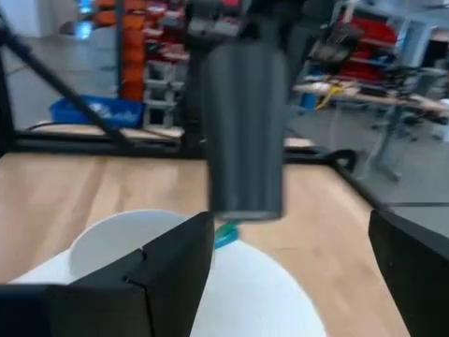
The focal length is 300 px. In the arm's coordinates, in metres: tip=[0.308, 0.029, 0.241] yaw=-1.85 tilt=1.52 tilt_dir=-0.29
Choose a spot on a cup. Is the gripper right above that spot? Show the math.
Cup: at (240, 131)
Spot straight below the gripper: below the picture
Offset right in the picture: about -0.025 m
Offset up in the picture: about 0.117 m
Picture right, in the arm's axes = (cos(yaw), sin(yaw)) = (cos(-1.85), sin(-1.85)) = (-0.276, -0.961)
Picture up, in the arm's axes = (-sin(yaw), cos(yaw)) = (0.961, -0.276)
Move = offset right * picture right + offset up * picture up = -0.025 * (-0.276, -0.961) + 0.117 * (0.961, -0.276) = (0.119, -0.008) m
Goal = tip + move = (0.308, 0.029) + (0.119, -0.008) = (0.427, 0.021) m
Length of the move = sqrt(0.119^2 + (-0.008)^2) = 0.119 m
Lined up (within 0.02 m)? 0.119 >= 0.02, so no
